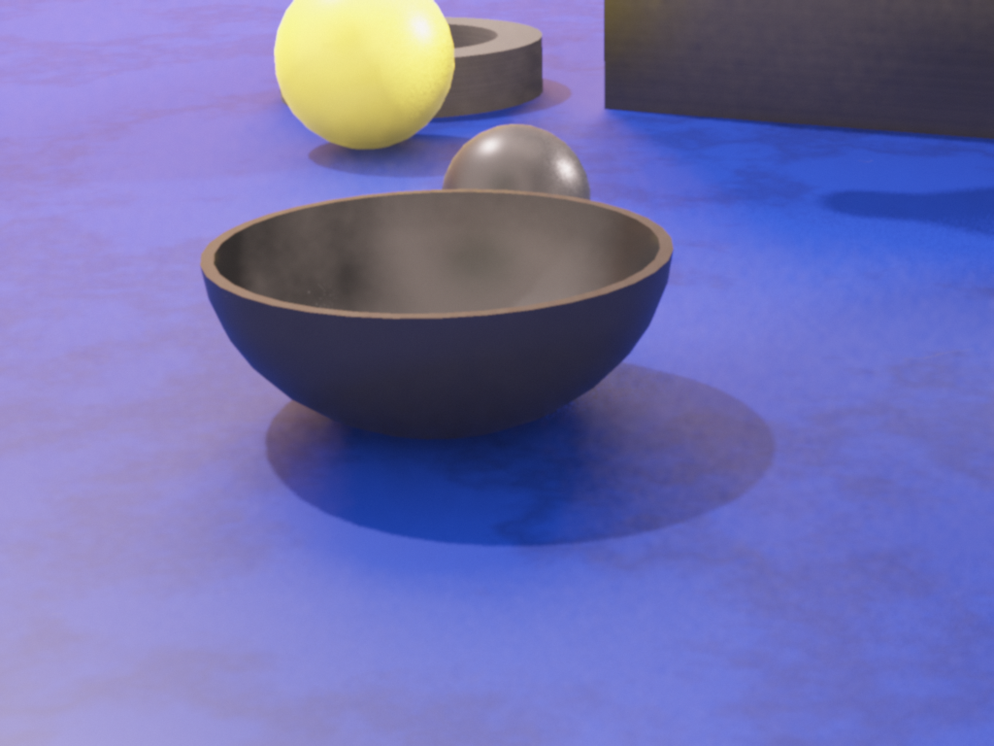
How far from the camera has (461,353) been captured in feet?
1.19

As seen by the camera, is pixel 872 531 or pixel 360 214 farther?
pixel 360 214

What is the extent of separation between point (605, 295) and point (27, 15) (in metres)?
0.75

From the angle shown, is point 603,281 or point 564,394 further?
point 603,281

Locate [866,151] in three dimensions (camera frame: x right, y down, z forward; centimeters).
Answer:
(13.5, -8.1, 65.6)

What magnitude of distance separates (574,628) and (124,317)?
218mm

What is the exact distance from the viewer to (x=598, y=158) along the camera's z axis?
0.65 metres

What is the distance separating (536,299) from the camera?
447 mm

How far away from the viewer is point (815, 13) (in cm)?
68.6

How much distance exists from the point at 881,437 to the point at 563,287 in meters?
0.09

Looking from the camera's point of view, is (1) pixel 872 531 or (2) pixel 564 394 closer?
(1) pixel 872 531

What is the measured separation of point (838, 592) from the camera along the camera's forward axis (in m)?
0.32

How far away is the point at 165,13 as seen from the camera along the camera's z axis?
102.8 cm

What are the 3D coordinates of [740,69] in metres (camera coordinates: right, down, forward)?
(0.096, -0.119, 0.707)

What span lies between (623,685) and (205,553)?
94 mm

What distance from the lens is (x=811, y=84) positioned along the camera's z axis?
69.5 cm

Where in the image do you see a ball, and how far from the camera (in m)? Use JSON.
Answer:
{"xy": [364, 68], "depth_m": 0.638}

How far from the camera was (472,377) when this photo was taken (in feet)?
1.20
